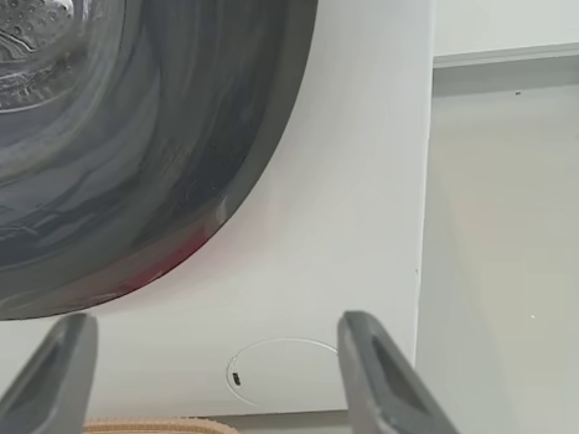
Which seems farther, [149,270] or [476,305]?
[476,305]

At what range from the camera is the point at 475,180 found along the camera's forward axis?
37.00 inches

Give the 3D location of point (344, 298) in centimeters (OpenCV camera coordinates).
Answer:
(4.3, 6.4, 48.6)

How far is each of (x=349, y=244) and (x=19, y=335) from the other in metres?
0.289

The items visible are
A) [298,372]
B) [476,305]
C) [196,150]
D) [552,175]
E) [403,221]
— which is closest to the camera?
[196,150]

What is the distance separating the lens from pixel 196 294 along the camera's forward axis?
479 millimetres

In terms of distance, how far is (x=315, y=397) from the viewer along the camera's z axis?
0.558 m

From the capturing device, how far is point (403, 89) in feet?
1.287

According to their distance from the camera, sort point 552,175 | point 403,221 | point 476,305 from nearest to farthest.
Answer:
1. point 403,221
2. point 476,305
3. point 552,175

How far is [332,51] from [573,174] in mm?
660

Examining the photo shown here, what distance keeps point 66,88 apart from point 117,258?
114 mm

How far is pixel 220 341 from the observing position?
510mm

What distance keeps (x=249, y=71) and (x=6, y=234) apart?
0.202 metres

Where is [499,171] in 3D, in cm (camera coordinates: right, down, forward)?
(30.7, -6.4, 94.9)

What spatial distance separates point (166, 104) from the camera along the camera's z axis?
1.231 ft

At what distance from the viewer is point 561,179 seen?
2.988ft

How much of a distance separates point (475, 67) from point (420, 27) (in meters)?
0.872

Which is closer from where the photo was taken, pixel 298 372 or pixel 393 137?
pixel 393 137

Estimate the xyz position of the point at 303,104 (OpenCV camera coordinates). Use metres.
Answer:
(0.008, -0.068, 0.394)

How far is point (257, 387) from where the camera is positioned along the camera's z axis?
547 millimetres

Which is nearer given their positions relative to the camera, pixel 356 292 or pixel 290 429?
pixel 356 292

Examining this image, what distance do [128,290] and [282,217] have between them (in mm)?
126

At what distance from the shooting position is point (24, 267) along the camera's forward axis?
0.418 m
